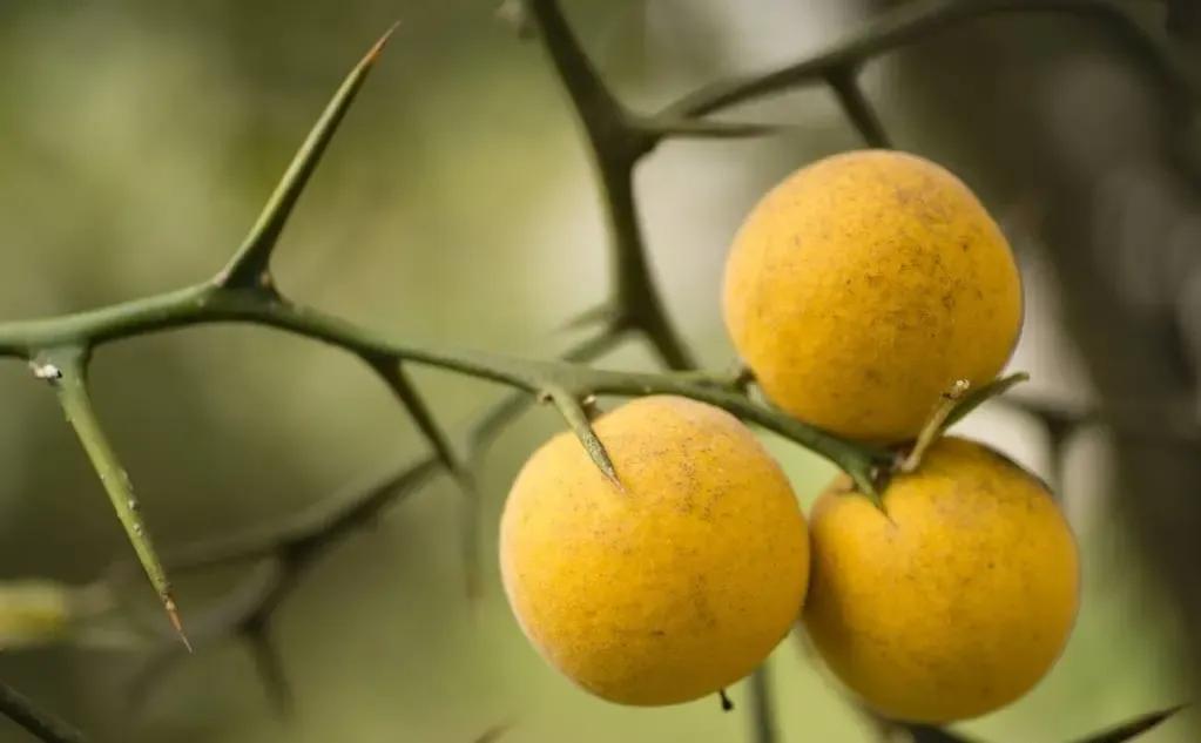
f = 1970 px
The vector from the curved thorn located at x=295, y=181 to the round yellow fruit located at x=655, y=554 has a length of 67 mm.
The span of the long sharp thorn located at x=108, y=471 along its longest direction is 40 mm.
The estimated width of the fruit cluster is 81 mm.
Measured across, the round yellow fruit located at x=655, y=554 comes to 39 mm.
The overall length of the curved thorn located at x=295, y=181 works out to 40 mm.
distance from the fruit cluster located at x=735, y=520 to the long sharp thorn located at x=108, y=471 is roughly 79 mm
